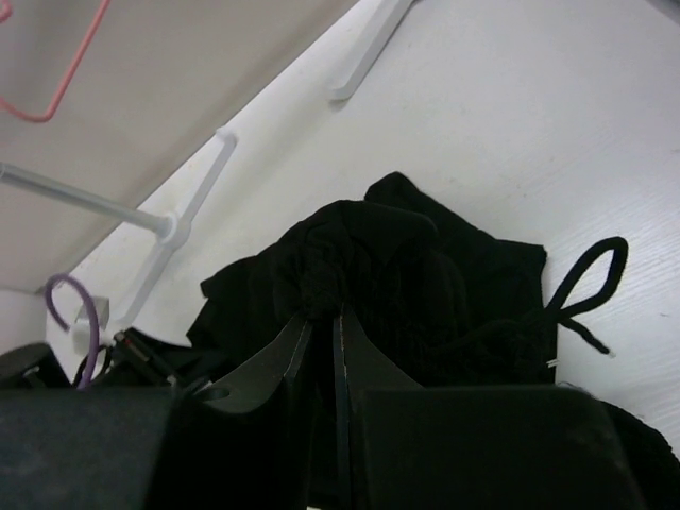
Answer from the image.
Along the viewing direction, how far away is the spot at pixel [491, 308]?

It's 13 in away.

how about the spot at pixel [616, 271], is it farther than 20 in from the camera
Return a boolean.

False

Measure the spot at pixel [452, 37] to the spot at pixel [496, 463], straight line.

Around 21 in, point to point.

Now find how far the spot at pixel [616, 271] is from the spot at pixel [186, 95].

My estimate is 25 in.

Estimate the extra distance from the camera to the spot at pixel [547, 84] compared with the spot at pixel [304, 296].

Around 11 in deeper.

